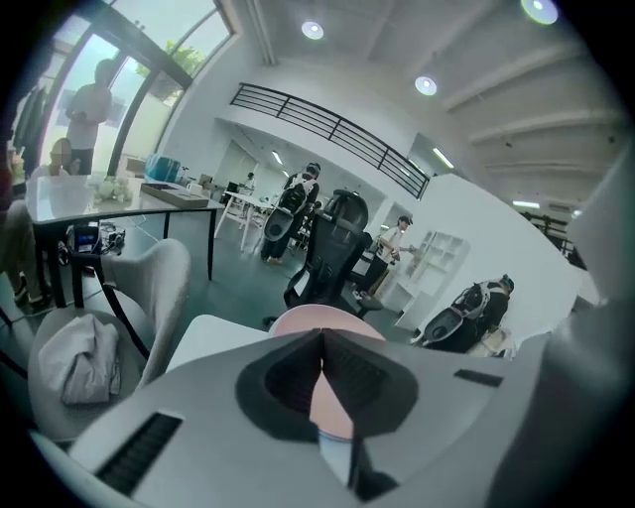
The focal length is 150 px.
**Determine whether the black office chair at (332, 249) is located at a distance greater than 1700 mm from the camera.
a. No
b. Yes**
a. No

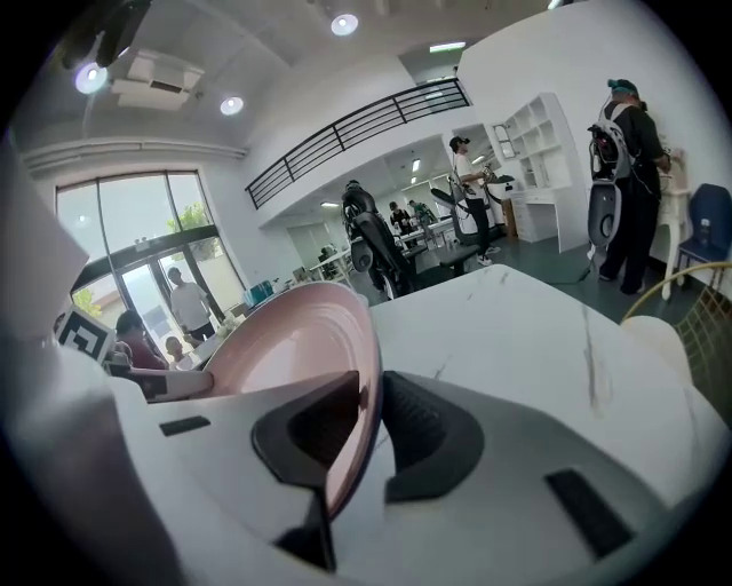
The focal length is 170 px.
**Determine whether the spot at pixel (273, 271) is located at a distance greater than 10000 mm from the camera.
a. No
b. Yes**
a. No

